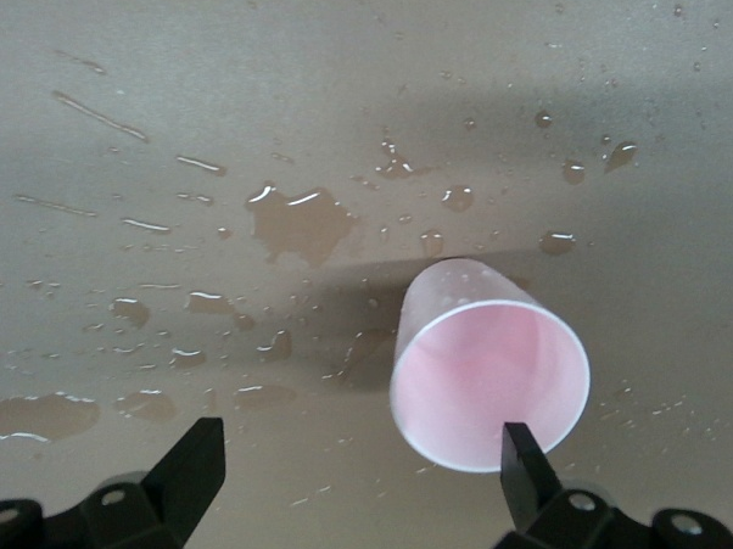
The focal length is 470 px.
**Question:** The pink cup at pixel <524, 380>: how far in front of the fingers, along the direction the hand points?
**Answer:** About 5.6 cm

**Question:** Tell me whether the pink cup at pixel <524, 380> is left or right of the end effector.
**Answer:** Right

